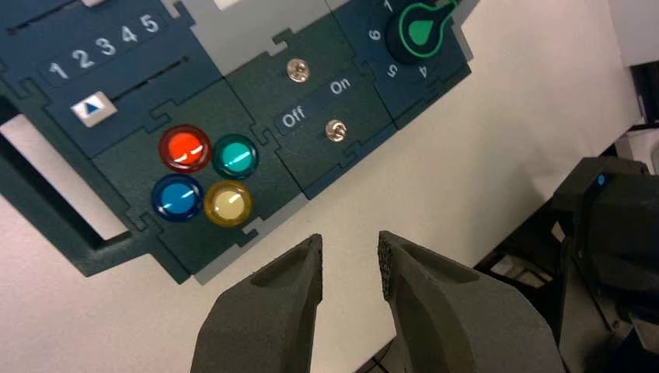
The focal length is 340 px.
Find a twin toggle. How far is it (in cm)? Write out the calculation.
Position in the image: (297, 71)
Endpoints: (298, 57), (298, 82)
Span in pixels = 82 - 57 = 25 px
Physical span ≈ 1.8 cm
Depth = focal length * physical span / span in pixels = 340 * 1.8 / 25 = 24.5 cm
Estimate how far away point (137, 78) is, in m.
0.213
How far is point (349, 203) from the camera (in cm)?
36.7
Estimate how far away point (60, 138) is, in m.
0.200
